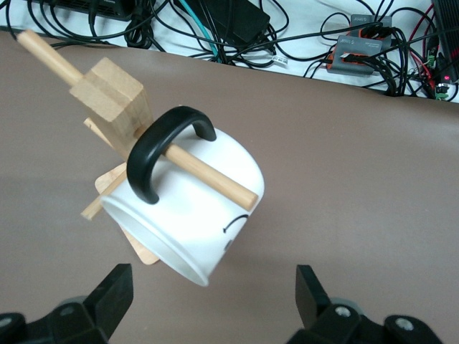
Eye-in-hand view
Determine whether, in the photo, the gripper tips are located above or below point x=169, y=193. below
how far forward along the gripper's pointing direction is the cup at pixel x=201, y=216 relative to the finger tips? about 7 mm
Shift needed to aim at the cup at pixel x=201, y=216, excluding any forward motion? left: 8 mm, up: 37 mm
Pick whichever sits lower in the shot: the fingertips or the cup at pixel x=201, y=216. the fingertips
